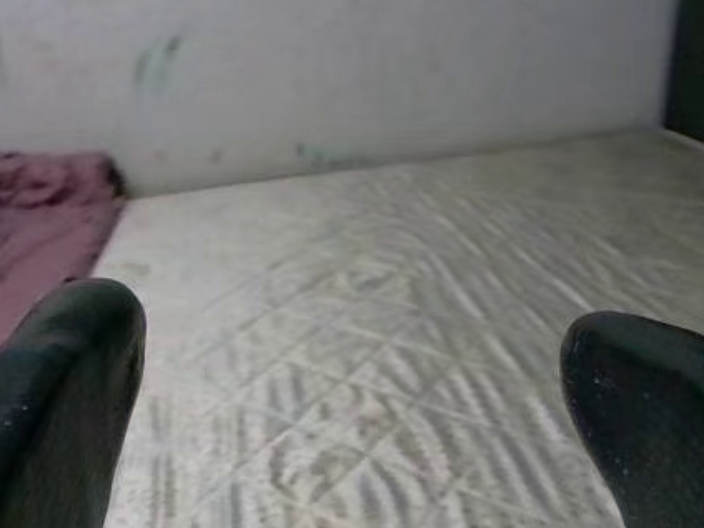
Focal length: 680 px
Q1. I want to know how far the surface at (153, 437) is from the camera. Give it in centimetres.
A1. The camera is 70.7 cm from the surface at (153, 437).

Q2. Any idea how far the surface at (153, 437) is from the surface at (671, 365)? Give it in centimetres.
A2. Somewhere around 69.6 cm.

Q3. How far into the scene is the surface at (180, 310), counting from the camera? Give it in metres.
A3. Estimated at 0.951 m.

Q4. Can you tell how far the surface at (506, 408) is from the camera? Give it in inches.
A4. Close to 28.2 in.

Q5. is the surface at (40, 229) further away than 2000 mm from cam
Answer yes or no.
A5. no

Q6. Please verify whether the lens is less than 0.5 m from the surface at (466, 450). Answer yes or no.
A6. no

